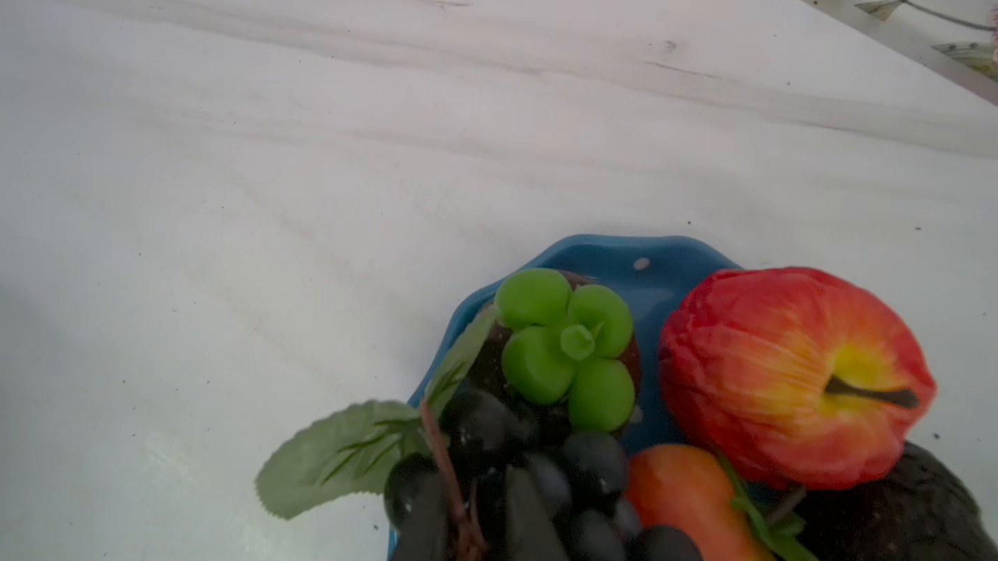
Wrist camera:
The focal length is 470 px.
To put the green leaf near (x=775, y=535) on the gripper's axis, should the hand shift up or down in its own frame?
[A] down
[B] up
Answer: A
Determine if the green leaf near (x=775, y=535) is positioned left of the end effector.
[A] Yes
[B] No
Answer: B
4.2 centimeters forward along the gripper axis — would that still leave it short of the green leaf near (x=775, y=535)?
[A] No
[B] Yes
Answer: A
